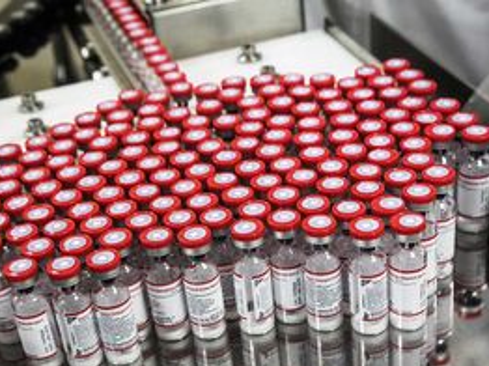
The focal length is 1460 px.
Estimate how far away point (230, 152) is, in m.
0.743
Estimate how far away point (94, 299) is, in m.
0.656
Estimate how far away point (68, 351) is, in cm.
66.7
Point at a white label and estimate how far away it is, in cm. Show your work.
Location: (368, 303)
Opposite edges: (368, 277), (370, 333)
Span in pixels = √((370 - 368)² + (333 - 277)²) = 56 px
Physical span ≈ 2.5 cm
Distance from the camera = focal length · physical span / span in pixels = 1460 · 2.5 / 56 = 65.2 cm
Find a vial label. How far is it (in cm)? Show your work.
Location: (407, 297)
Opposite edges: (407, 271), (407, 327)
Span in pixels = 327 - 271 = 56 px
Physical span ≈ 2.5 cm
Distance from the camera = focal length · physical span / span in pixels = 1460 · 2.5 / 56 = 65.2 cm
